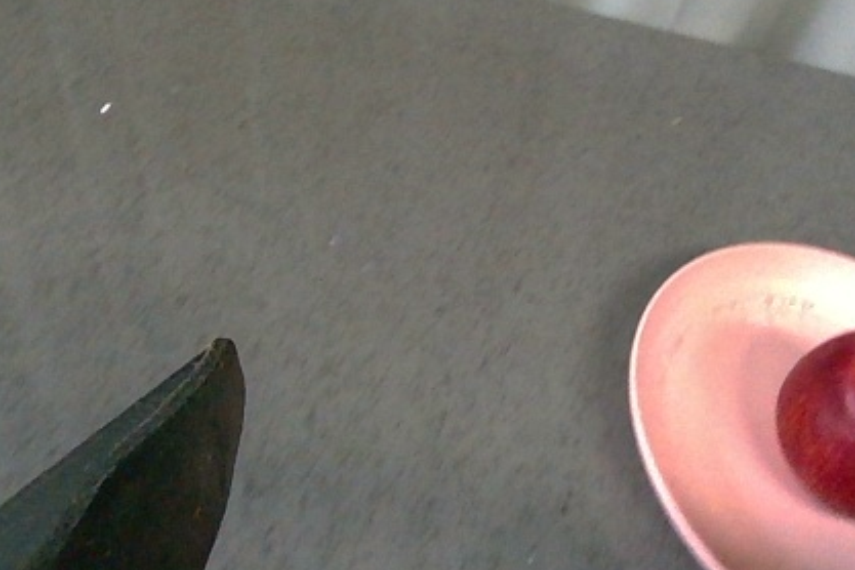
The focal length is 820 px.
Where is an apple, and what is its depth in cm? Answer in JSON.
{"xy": [839, 400], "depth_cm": 34.5}
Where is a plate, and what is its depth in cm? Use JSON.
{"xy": [691, 353], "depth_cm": 41.9}
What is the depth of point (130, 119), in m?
0.469
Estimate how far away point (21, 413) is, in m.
0.334
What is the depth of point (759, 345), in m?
0.434
